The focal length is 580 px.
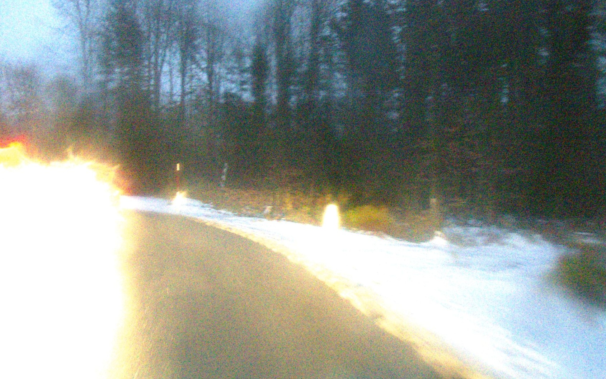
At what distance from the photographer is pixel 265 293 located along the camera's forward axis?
829 centimetres

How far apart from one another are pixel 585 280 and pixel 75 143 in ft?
167

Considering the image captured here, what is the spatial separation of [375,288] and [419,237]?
418 inches

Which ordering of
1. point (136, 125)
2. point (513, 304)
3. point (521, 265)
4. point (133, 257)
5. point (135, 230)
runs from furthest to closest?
point (136, 125)
point (135, 230)
point (521, 265)
point (133, 257)
point (513, 304)

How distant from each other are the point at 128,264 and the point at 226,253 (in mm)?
2284

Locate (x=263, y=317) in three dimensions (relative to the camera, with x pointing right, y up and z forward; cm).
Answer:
(-47, -146, 696)

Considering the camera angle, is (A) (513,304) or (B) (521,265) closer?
(A) (513,304)

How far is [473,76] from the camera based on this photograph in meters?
53.6

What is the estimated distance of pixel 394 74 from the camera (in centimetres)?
2581

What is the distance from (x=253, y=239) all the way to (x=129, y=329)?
916cm

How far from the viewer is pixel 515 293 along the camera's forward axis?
10.4 meters

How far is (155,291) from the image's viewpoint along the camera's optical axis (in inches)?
333

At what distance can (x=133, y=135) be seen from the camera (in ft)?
143

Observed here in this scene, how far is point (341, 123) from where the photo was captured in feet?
89.7

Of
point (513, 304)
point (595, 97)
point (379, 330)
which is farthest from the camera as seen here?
point (595, 97)

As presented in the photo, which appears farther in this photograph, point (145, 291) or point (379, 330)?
point (145, 291)

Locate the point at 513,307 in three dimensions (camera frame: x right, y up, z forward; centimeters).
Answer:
(336, -179, 932)

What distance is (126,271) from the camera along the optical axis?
10.6 metres

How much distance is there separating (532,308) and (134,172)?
37.5 m

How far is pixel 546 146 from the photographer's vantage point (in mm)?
35480

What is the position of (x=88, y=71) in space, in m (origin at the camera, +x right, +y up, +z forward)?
(-21.56, 11.34, 57.76)

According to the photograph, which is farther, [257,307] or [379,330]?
[257,307]

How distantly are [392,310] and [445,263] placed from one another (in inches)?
320
